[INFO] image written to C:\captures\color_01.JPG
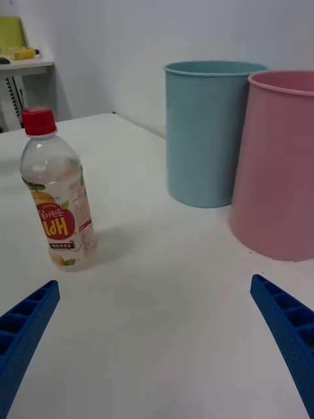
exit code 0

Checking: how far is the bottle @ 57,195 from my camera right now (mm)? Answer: 288 mm.
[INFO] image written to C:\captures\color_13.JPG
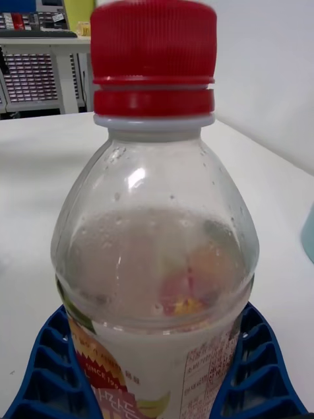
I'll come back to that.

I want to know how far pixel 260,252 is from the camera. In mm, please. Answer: The camera is 294 mm from pixel 260,252.
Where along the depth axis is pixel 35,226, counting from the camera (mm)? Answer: Estimated at 317 mm.
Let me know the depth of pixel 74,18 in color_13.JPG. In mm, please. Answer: Roughly 1671 mm from the viewpoint.
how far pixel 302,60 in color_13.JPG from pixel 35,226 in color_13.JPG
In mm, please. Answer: Just about 493 mm.
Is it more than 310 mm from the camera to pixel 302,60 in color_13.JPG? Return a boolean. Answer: true
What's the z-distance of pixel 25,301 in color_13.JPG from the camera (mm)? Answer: Depth: 233 mm.
